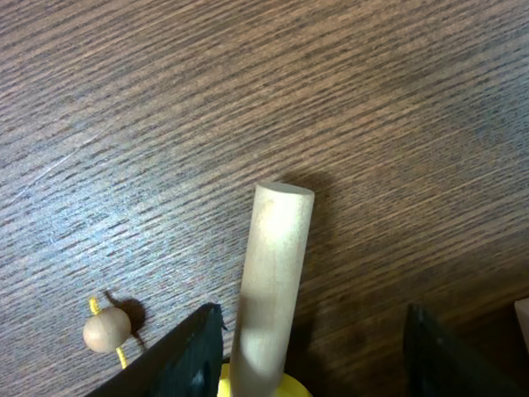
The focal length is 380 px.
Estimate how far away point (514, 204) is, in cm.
11.0
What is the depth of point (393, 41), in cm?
10.9
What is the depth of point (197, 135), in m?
0.111
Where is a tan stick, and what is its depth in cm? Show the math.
Location: (284, 201)
Edge pixels: (242, 287), (296, 295)
Apparent size = sqrt((296 - 242)**2 + (295 - 287)**2) = 55 px
Physical size ~ 1.4 cm
Depth = focal length * physical size / apparent size = 380 * 1.4 / 55 = 9.7 cm
